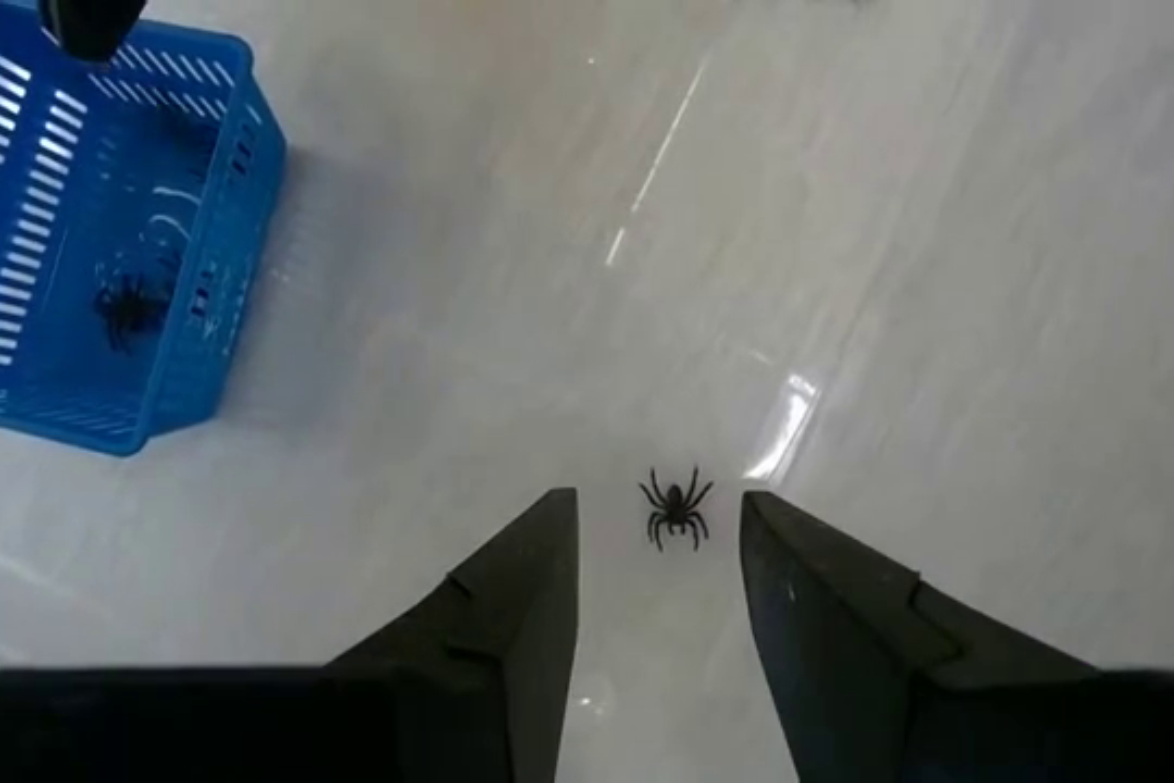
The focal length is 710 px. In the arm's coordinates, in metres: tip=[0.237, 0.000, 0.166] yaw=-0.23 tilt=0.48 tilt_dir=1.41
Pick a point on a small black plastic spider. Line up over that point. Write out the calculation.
Small black plastic spider: pixel (677, 505)
Spot straight below the gripper: (640, 502)
Error right in the picture ≈ 0.014 m
Error up in the picture ≈ -0.001 m
Picture right, in the arm's axes = (cos(yaw), sin(yaw)) = (cos(-0.23), sin(-0.23)) = (0.974, -0.228)
Picture up, in the arm's axes = (-sin(yaw), cos(yaw)) = (0.228, 0.974)
Move = error right · picture right + error up · picture up = 0.014 · (0.974, -0.228) + (-0.001) · (0.228, 0.974) = (0.013, -0.004) m
Goal = tip + move = (0.237, 0.000) + (0.013, -0.004) = (0.250, -0.004) m
Length of the move = √(0.013² + (-0.004)²) = 0.014 m
Already lined up (within 0.02 m)? 0.014 < 0.02, so yes
